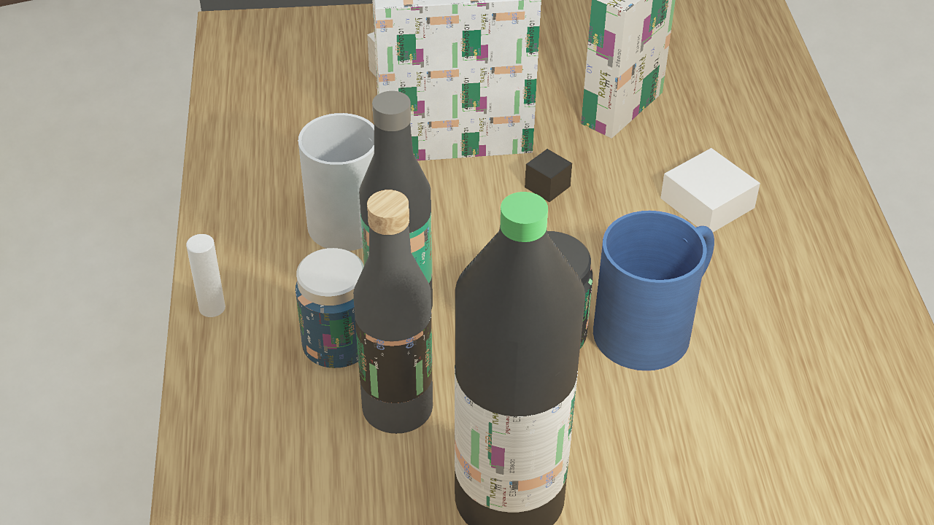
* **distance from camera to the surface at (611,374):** 114.8 centimeters
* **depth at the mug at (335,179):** 119.0 centimeters
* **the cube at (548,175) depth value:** 128.4 centimeters
